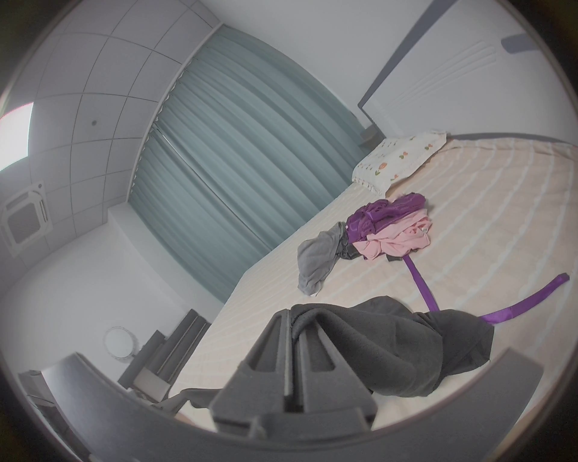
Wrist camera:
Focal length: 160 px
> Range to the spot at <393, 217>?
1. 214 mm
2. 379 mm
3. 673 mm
2
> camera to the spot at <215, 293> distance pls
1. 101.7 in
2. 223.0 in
1
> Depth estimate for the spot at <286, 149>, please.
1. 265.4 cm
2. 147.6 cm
2
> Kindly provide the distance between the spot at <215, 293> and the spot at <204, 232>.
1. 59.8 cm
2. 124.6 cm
2
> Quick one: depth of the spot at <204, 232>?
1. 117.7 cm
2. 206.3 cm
2
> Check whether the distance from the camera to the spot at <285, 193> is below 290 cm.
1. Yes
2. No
1
